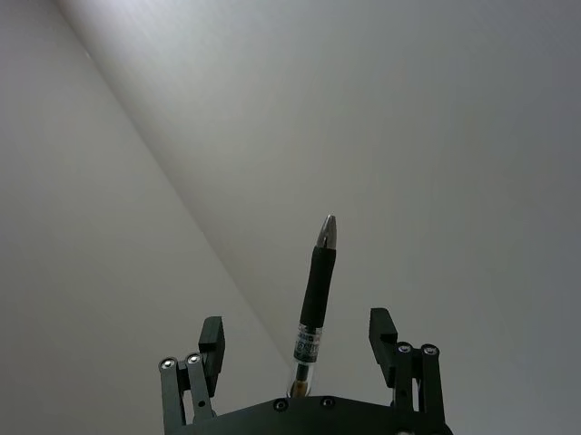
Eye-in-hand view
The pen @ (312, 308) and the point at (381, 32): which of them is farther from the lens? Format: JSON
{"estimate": "point at (381, 32)"}
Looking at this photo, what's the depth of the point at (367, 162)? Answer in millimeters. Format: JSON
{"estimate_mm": 352}
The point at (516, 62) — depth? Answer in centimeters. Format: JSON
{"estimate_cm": 21.7}
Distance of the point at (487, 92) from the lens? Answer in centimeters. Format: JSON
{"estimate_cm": 23.8}
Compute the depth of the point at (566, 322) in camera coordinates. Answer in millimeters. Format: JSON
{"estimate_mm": 266}
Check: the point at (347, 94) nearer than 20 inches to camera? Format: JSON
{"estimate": true}
